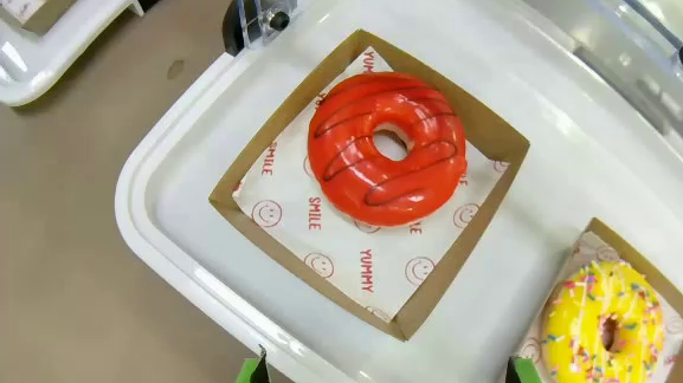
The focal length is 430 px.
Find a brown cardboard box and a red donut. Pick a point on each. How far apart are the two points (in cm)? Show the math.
Brown cardboard box: pixel (493, 136), depth ≈ 25.1 cm
Red donut: pixel (382, 192), depth ≈ 22.5 cm
Difference across the image ≈ 7.8 cm
Depth difference = 25.1 - 22.5 = 2.6 cm
Straight-line distance = sqrt(difference across the image^2 + depth difference^2) = sqrt(7.8^2 + 2.6^2) = 8.2 cm
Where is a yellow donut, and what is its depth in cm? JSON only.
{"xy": [604, 319], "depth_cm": 23.1}
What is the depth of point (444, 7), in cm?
28.8
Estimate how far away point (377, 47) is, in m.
0.25
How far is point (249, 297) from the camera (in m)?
0.23
